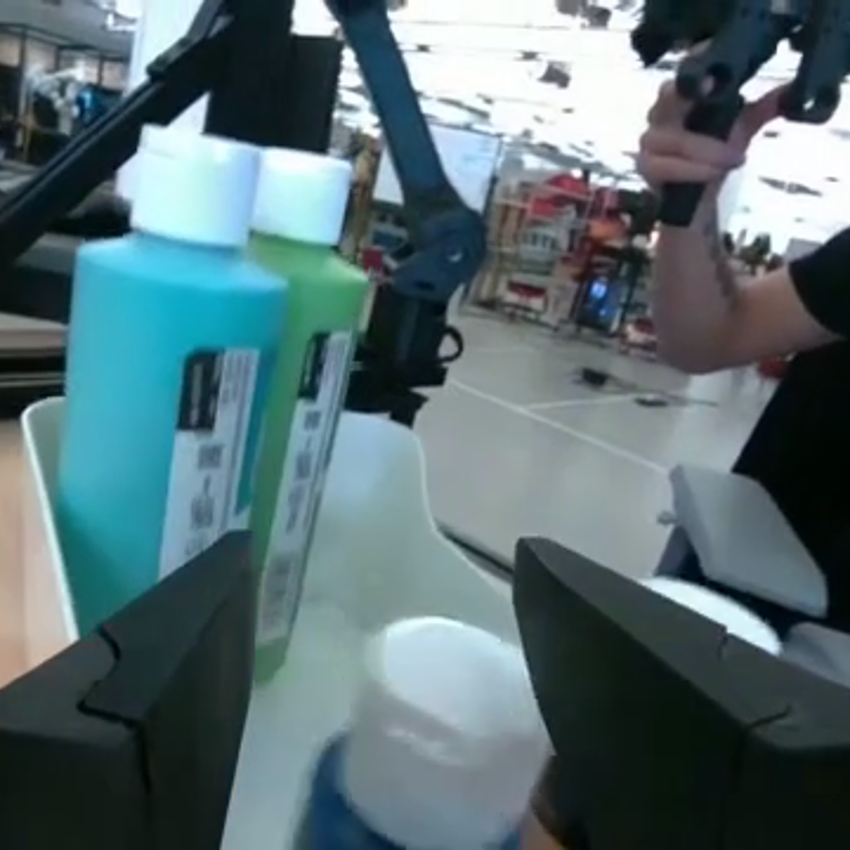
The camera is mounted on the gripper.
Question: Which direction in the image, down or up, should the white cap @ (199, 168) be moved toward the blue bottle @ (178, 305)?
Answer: Down

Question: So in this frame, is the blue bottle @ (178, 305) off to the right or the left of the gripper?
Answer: Left

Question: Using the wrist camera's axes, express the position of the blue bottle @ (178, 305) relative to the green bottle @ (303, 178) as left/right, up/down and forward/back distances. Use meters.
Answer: Left by 0.025 metres; down by 0.040 metres; back by 0.040 metres

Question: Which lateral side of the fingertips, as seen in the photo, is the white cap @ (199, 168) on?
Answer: Left

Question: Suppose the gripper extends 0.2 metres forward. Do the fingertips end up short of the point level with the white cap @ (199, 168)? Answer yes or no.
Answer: No

